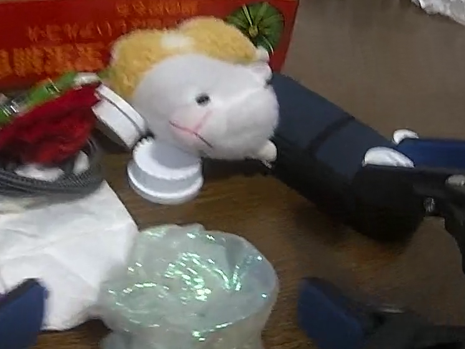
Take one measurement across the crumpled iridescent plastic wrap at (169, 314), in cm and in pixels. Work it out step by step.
Real span ≈ 5.1 cm
Endpoints: (97, 301), (263, 331)
Span in pixels = √((263 − 97)² + (331 − 301)²) = 169 px
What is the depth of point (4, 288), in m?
0.180
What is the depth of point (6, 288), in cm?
17.9
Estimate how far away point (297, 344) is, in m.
0.182
